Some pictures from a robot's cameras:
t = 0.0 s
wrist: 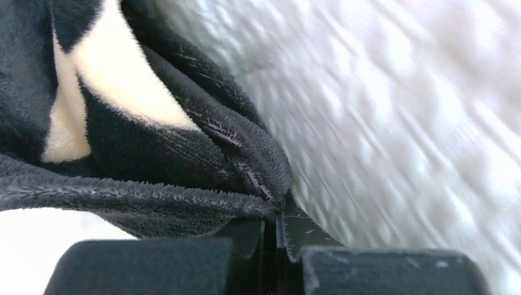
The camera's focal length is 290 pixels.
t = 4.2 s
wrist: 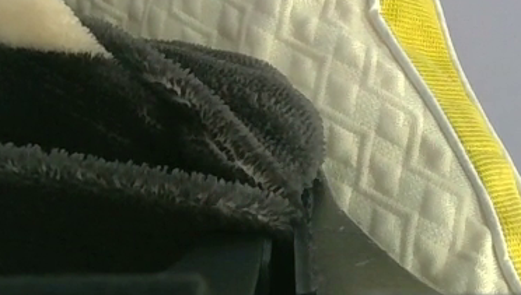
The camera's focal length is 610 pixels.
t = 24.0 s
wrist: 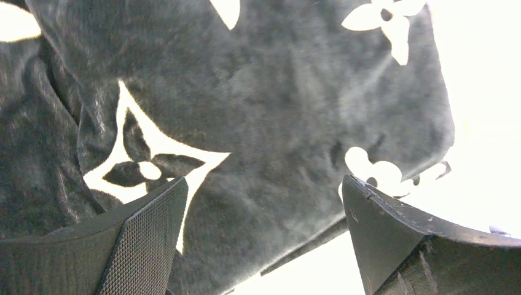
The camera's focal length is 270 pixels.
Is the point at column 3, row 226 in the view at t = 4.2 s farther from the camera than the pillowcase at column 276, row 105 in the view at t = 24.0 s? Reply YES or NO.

NO

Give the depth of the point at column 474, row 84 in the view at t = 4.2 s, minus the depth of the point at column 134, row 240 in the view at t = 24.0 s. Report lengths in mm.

728 mm

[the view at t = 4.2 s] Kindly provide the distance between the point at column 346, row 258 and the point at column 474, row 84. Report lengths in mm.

~787 mm

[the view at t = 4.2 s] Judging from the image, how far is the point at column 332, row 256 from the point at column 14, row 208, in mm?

~49 mm

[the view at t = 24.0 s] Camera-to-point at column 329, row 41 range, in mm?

~357 mm

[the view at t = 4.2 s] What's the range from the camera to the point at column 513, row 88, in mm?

~794 mm

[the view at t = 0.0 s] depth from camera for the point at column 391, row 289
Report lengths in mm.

~31 mm

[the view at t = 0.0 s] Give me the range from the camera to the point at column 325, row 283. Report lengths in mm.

~32 mm

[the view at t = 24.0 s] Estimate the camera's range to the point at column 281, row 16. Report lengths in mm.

~332 mm

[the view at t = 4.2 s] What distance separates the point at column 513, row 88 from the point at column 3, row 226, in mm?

~798 mm

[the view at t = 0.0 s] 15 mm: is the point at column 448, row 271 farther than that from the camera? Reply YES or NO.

YES

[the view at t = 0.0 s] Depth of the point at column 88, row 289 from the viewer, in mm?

~32 mm

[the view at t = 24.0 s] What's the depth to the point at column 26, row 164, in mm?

~279 mm

